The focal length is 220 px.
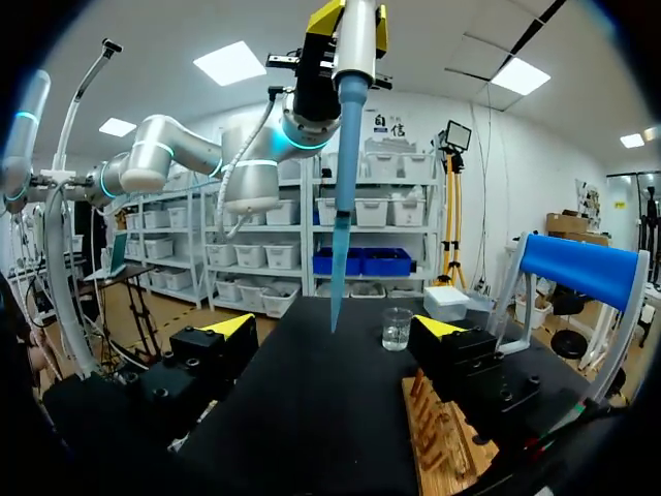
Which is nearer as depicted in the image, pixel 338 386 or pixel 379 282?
pixel 338 386

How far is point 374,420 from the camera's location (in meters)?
0.24

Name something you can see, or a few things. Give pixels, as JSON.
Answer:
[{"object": "beaker", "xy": [396, 329]}]

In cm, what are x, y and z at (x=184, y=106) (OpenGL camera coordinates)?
(-210.8, 188.0, -205.5)

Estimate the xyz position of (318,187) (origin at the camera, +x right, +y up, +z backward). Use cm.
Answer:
(-16.2, 53.0, -209.8)

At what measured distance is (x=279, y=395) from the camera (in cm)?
29.1

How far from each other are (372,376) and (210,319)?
2147 millimetres

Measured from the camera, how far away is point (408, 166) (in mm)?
1762

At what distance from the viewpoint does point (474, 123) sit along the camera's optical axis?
2070mm

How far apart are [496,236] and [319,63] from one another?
288.6 centimetres

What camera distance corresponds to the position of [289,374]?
35.1 cm

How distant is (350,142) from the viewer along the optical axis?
0.338 feet

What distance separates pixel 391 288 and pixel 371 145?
5.258ft

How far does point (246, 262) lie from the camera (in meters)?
2.03

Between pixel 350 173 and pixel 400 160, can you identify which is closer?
pixel 350 173

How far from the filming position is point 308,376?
0.35 metres

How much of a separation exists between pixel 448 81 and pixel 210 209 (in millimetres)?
3200

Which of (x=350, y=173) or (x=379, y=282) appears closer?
(x=350, y=173)
